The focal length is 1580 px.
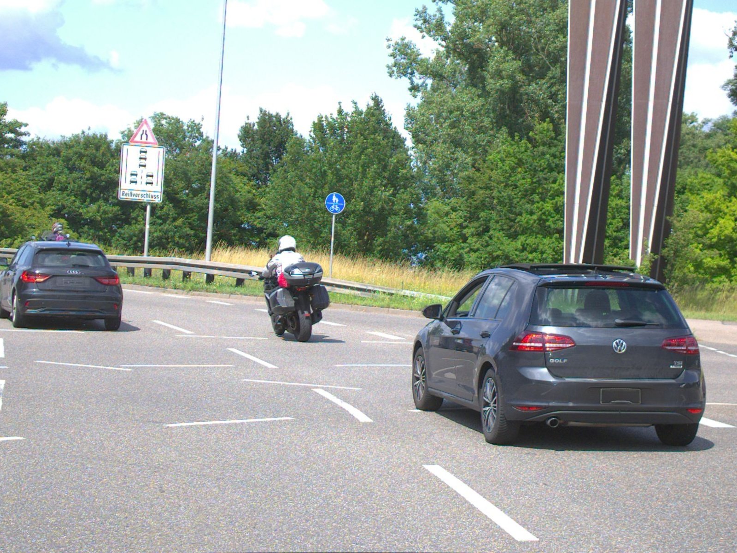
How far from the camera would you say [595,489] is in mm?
10822

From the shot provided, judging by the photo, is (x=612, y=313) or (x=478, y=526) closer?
(x=478, y=526)

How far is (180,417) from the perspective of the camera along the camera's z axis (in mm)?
14171

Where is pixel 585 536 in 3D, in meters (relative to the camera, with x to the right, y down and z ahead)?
(1.19, 1.42, 8.72)

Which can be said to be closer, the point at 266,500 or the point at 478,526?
the point at 478,526

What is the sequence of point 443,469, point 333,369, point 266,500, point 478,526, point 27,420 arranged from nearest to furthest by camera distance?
point 478,526 < point 266,500 < point 443,469 < point 27,420 < point 333,369

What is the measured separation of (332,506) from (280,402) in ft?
20.5

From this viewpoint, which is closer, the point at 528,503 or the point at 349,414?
the point at 528,503

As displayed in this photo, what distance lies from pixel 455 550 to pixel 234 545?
1168mm

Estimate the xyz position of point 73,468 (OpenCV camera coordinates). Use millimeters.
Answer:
(-2021, 1303, 10763)

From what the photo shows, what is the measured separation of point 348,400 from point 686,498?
249 inches

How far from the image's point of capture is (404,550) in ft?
27.1

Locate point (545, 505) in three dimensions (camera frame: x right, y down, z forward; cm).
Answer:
(109, 141, 979)

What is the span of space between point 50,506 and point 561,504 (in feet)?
10.4

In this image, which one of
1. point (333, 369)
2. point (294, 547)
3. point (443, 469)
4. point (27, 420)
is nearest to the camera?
point (294, 547)

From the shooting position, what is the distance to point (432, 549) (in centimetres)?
837

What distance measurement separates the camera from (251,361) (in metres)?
20.9

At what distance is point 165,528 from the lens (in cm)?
867

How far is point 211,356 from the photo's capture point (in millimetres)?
21492

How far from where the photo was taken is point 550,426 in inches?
473

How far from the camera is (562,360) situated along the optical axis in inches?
465

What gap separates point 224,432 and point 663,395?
367 centimetres

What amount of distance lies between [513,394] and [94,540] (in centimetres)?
506
